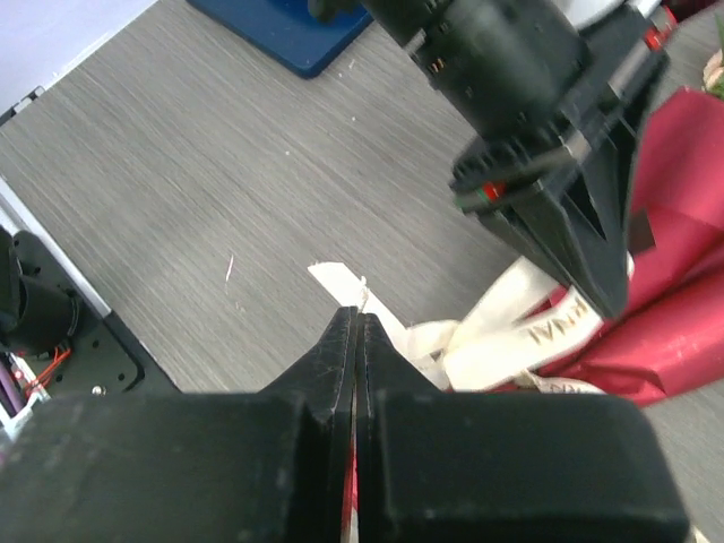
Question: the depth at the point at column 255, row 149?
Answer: The point at column 255, row 149 appears at a camera distance of 43.5 cm.

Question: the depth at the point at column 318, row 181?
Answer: The point at column 318, row 181 appears at a camera distance of 41.7 cm.

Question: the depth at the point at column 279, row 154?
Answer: The point at column 279, row 154 appears at a camera distance of 43.0 cm.

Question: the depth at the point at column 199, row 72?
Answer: The point at column 199, row 72 appears at a camera distance of 47.2 cm.

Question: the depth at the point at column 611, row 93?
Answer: The point at column 611, row 93 appears at a camera distance of 17.3 cm.

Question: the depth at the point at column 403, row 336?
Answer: The point at column 403, row 336 appears at a camera distance of 36.4 cm.

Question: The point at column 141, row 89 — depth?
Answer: The camera is separated from the point at column 141, row 89 by 47.3 cm.

